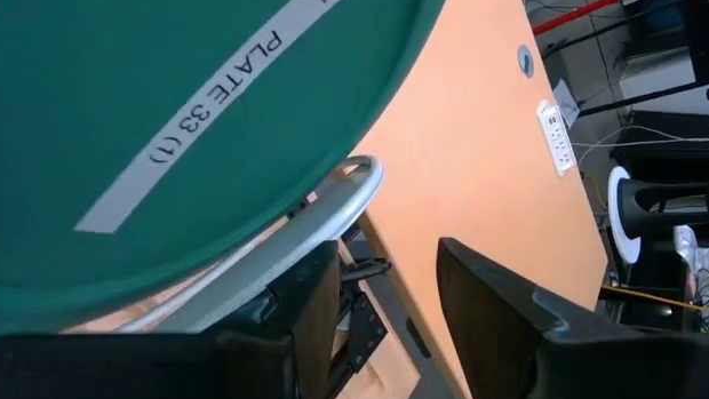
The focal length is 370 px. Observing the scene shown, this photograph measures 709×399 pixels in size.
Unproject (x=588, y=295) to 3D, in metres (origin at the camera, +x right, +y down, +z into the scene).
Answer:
(0.587, 0.241, 0.938)

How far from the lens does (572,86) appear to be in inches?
104.54

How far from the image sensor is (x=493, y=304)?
0.236 feet

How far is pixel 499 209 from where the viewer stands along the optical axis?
26.40 inches

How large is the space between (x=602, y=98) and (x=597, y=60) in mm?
328

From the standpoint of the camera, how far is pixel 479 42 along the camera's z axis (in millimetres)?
687

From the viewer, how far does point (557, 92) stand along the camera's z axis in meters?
2.53

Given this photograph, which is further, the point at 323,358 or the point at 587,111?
the point at 587,111

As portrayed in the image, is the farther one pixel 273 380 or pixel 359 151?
pixel 359 151

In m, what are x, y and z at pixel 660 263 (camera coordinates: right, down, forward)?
(1.331, 0.279, 1.626)

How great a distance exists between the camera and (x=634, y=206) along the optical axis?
1.44 metres

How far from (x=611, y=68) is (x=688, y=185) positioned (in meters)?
2.15

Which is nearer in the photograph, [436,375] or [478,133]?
[436,375]

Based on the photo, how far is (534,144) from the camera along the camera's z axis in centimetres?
80.6

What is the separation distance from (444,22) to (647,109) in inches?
125.17

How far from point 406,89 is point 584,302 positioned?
747mm

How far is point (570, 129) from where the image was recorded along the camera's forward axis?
103.21 inches

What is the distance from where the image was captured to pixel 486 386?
0.08 metres

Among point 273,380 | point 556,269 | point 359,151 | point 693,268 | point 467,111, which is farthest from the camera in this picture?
point 693,268

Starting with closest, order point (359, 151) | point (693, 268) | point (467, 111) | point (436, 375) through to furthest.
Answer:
point (359, 151) → point (436, 375) → point (467, 111) → point (693, 268)

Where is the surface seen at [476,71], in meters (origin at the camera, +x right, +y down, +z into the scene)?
(0.217, -0.229, 0.666)

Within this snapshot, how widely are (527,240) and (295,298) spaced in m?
0.76
